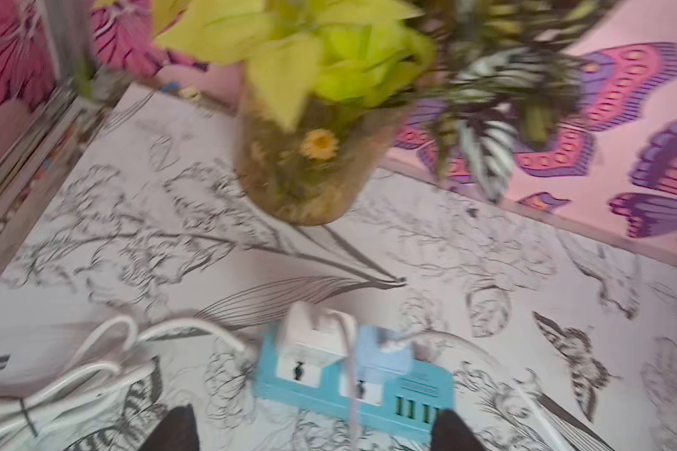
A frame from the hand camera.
1. which is deeper the vase at <304, 169> or the white adapter at <312, 342>
The vase
2. For a two-finger grasp, how wide is the white adapter at <312, 342>? In cm, please.
About 5 centimetres
3. Can you estimate how far the white adapter at <312, 342> is from the vase at <304, 169>? In cm, please.
About 14 centimetres
